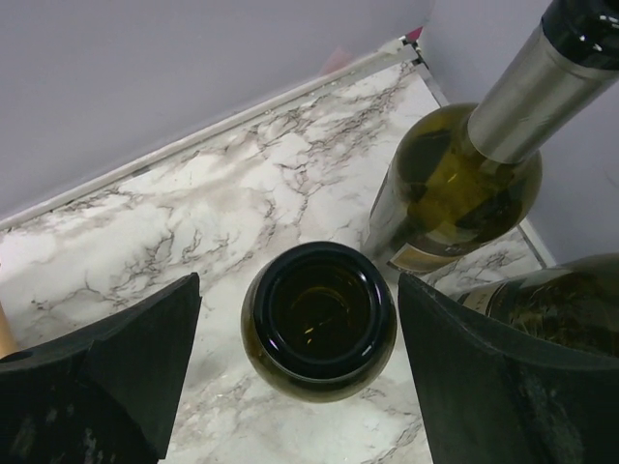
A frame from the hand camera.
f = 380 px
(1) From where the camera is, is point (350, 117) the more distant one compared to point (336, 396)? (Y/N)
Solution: Y.
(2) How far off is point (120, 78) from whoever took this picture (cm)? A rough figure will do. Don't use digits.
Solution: Thirty-one centimetres.
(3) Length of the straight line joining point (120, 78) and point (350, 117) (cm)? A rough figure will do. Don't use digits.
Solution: Twenty-two centimetres.
